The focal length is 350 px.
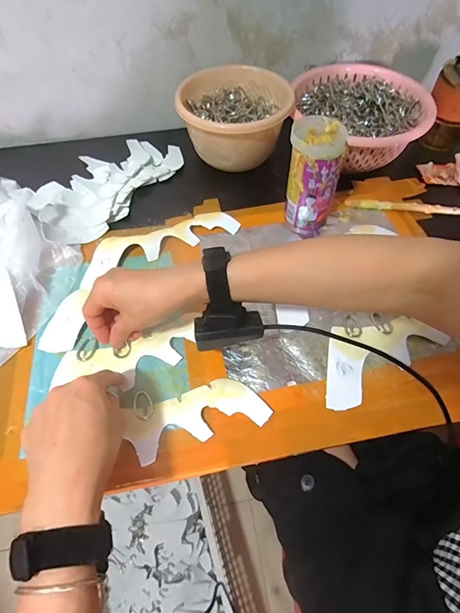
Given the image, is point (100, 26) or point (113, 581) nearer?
point (100, 26)

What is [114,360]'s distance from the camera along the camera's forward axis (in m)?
0.403

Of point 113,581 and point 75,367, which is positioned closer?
point 75,367

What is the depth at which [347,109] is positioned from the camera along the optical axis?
0.552 metres

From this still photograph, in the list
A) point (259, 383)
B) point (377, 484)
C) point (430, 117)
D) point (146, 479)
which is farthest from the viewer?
point (430, 117)

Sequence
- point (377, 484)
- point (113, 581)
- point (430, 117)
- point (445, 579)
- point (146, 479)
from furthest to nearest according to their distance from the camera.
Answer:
point (113, 581), point (430, 117), point (377, 484), point (146, 479), point (445, 579)

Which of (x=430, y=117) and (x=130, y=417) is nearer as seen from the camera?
(x=130, y=417)

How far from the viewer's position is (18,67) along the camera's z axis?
0.536 metres

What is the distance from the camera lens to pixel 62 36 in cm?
51.2

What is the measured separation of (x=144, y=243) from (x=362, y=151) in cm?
34.2

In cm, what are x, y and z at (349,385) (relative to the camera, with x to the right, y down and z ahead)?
(13.2, 8.7, 38.3)

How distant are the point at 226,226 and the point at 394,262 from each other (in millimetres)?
277

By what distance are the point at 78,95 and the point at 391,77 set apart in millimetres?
512

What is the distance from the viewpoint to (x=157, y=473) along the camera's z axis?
1.116ft

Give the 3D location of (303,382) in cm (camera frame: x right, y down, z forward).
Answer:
(8.2, 8.6, 39.0)

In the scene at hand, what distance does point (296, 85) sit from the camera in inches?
22.66

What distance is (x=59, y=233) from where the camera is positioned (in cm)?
48.5

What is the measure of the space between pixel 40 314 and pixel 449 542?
18.27 inches

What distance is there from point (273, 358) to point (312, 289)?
123mm

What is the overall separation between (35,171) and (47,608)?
1.939ft

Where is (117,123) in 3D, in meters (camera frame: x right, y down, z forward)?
(-0.205, -0.332, 0.631)

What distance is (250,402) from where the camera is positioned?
368 millimetres

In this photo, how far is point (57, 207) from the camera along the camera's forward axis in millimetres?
506
